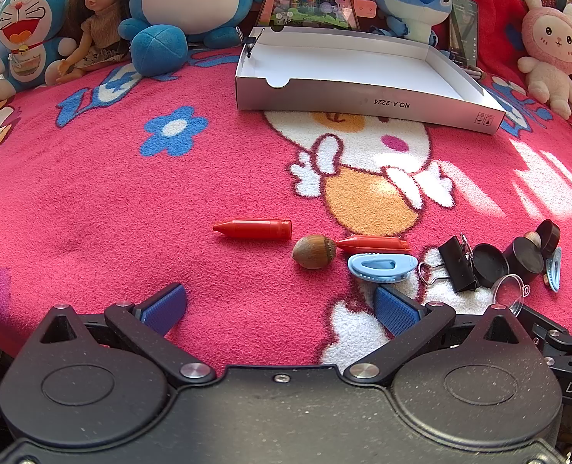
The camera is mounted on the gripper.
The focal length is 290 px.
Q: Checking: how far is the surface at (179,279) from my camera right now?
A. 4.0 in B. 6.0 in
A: B
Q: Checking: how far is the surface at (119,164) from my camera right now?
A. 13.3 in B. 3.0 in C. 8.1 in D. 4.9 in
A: C
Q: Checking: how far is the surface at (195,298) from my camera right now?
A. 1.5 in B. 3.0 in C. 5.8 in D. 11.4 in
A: C
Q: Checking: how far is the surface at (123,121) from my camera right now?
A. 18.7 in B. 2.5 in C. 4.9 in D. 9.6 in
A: D
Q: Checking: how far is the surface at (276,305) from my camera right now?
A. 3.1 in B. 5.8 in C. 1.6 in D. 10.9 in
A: B
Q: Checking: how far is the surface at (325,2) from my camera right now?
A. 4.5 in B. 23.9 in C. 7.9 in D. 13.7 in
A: D
